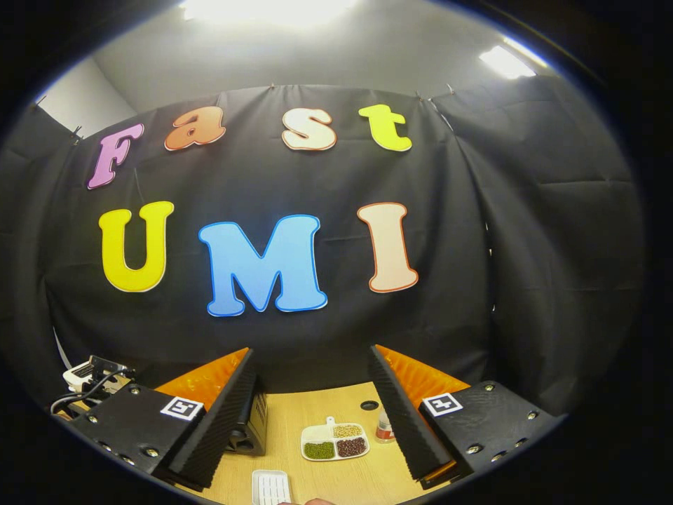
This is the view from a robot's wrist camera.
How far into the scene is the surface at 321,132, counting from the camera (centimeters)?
65.5 centimeters.
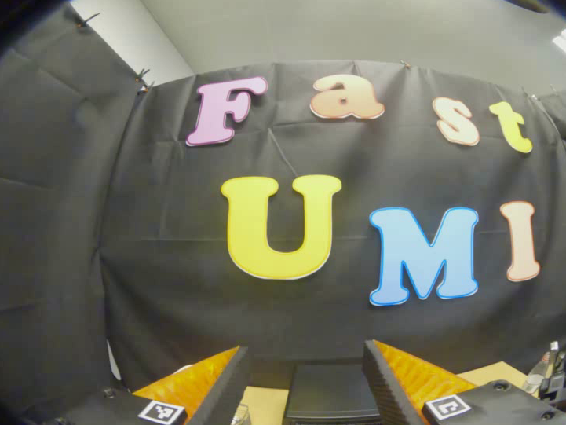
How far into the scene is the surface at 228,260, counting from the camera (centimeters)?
70.2 centimeters.
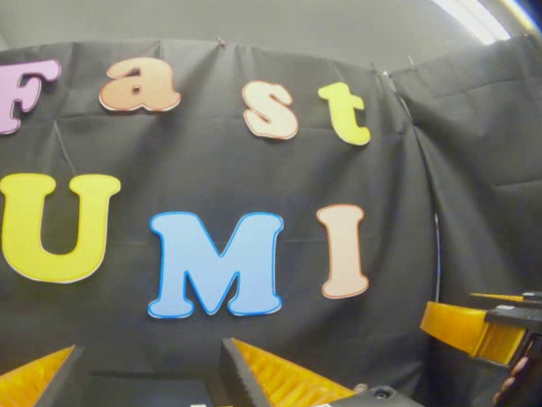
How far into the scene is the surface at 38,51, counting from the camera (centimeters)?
72.6 centimeters.
